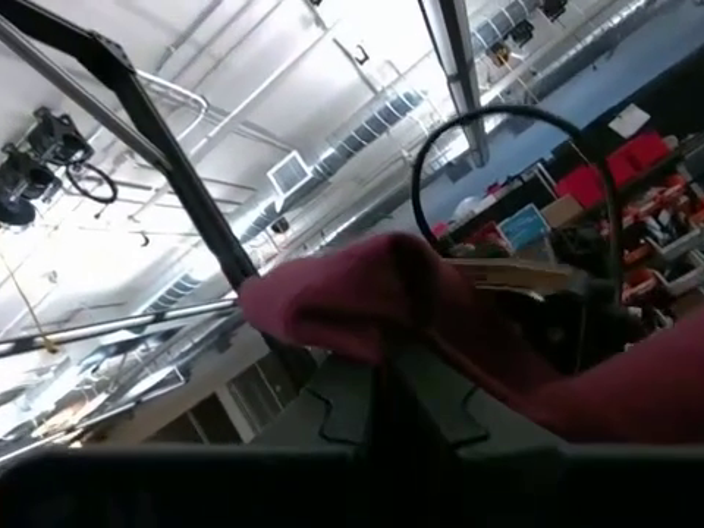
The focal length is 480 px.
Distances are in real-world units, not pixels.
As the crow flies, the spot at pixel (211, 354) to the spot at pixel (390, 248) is 5.34 m.
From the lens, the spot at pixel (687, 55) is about 4.09 m away.
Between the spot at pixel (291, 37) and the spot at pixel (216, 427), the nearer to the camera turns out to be the spot at pixel (291, 37).
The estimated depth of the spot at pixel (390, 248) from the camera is 0.10 m.
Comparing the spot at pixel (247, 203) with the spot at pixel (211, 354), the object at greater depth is the spot at pixel (211, 354).
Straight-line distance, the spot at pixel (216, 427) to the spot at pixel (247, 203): 2.43 m.
